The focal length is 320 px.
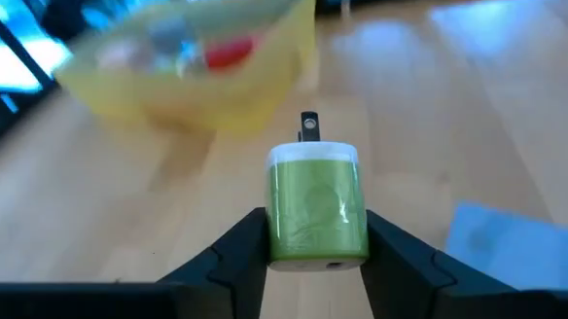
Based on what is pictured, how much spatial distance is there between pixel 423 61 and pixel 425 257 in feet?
0.956

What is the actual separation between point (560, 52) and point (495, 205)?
0.192 metres

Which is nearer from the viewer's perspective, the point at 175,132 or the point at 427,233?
the point at 427,233

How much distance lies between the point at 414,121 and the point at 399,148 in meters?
0.034

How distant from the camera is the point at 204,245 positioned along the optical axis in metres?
0.213

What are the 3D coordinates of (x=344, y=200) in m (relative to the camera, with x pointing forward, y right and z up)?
(0.087, 0.017, -0.011)

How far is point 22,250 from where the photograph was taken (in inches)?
9.55

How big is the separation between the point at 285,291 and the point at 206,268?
0.419 ft

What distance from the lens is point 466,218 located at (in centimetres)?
16.0

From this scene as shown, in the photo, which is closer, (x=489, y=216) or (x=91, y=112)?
(x=489, y=216)

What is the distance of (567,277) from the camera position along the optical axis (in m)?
0.132

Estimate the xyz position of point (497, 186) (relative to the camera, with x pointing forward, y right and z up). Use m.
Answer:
(0.198, 0.135, -0.017)

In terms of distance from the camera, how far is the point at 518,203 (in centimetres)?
18.7

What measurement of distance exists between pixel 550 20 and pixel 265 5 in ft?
0.999

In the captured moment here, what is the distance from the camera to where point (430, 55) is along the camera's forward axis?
1.044 feet

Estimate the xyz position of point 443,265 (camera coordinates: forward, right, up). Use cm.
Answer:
(6.7, 3.4, -2.3)

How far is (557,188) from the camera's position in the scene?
18.9 cm

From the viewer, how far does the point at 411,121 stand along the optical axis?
0.257m

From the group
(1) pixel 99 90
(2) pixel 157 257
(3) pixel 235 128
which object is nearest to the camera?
(2) pixel 157 257

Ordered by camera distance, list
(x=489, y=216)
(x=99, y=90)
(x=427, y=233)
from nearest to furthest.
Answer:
1. (x=489, y=216)
2. (x=427, y=233)
3. (x=99, y=90)

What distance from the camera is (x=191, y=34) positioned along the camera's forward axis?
0.415 metres

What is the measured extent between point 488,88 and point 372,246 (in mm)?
247

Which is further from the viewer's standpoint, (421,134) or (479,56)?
(479,56)
